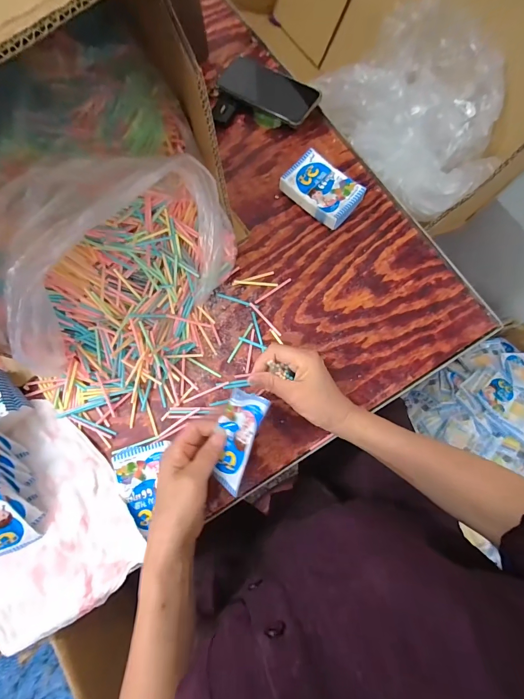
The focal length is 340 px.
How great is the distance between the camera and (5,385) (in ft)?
1.402

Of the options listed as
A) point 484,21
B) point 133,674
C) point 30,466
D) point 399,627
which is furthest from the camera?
point 484,21

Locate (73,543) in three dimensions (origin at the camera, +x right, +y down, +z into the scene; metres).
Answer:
(-0.217, 0.223, 0.403)

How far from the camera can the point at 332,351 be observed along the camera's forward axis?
464mm

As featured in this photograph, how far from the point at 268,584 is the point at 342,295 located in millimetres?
345

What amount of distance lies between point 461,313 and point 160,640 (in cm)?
50.2

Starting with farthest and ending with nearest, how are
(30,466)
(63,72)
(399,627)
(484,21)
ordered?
1. (484,21)
2. (30,466)
3. (63,72)
4. (399,627)

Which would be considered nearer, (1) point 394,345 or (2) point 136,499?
(2) point 136,499

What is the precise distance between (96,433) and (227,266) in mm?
275

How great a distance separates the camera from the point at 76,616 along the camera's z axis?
15.49 inches

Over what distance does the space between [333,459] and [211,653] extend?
1.147 feet

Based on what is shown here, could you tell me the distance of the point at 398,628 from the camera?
0.208 metres

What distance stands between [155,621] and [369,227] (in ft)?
1.730

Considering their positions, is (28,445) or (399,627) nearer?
(399,627)

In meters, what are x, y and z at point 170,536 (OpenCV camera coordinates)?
(-0.085, 0.173, 0.324)

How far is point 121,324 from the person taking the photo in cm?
44.1

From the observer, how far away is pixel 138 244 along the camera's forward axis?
43.0 cm

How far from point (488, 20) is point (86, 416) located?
0.785 m

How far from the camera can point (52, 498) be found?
1.397 ft

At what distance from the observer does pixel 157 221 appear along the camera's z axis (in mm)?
445

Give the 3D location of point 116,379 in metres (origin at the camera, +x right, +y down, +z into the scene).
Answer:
(-0.190, 0.039, 0.451)

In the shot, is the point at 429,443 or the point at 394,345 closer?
the point at 429,443

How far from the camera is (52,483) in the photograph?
42.8cm
